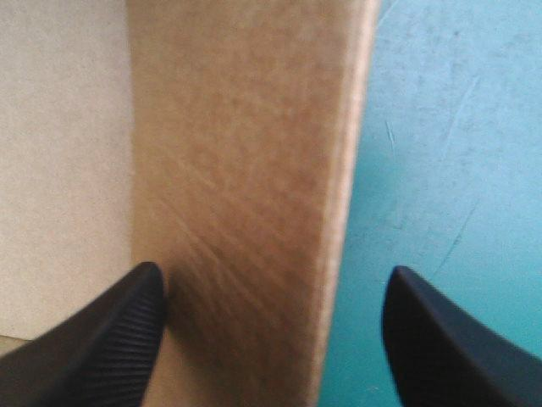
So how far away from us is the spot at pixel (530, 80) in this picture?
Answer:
About 6.2 inches.
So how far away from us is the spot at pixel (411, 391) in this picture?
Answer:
About 4.0 inches.
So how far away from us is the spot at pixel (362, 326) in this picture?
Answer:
About 7.5 inches.
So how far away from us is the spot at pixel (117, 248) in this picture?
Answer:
About 7.3 inches.
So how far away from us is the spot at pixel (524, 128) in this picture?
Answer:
About 6.4 inches.
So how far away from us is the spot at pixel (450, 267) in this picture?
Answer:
About 7.1 inches.
